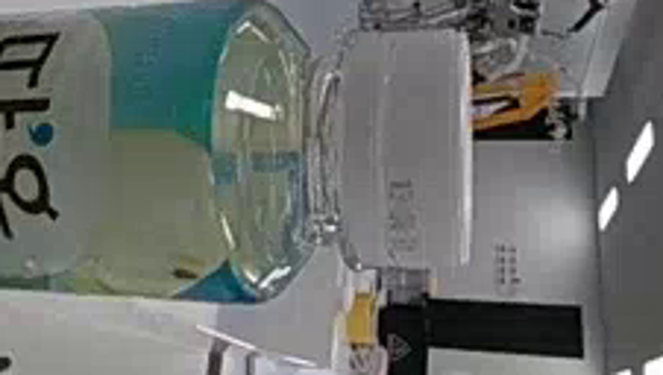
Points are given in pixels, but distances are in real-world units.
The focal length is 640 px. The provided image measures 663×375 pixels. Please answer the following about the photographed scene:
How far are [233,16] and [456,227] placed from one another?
0.158 feet

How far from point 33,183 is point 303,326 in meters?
0.35

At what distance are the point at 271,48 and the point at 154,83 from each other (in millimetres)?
20

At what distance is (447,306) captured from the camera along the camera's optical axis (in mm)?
8229

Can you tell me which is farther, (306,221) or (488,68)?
(488,68)

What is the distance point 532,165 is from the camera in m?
8.08

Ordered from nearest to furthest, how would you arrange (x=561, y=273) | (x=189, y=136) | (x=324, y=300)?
(x=189, y=136), (x=324, y=300), (x=561, y=273)

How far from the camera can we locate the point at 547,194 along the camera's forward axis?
26.299 feet

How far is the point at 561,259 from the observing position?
26.003 feet

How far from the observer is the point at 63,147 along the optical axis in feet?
0.31

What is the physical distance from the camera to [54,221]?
3.89 inches

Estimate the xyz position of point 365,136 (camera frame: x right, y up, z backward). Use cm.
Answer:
(0.5, 0.8, -9.3)

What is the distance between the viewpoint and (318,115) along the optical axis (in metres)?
0.10

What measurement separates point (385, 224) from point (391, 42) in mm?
29

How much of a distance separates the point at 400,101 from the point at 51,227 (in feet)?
0.19

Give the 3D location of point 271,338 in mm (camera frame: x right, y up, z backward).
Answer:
(-41, -101, -433)

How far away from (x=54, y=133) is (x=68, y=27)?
0.068 feet

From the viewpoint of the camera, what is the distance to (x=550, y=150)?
806.9 cm

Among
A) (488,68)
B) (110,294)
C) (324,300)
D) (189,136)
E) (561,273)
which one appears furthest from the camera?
(561,273)

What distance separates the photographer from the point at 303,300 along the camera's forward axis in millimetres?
440

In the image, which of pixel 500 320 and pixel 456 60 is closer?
pixel 456 60

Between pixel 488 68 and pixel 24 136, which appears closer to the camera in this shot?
pixel 24 136

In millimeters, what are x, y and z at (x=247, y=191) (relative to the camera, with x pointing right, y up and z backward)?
(-13, -1, -97)
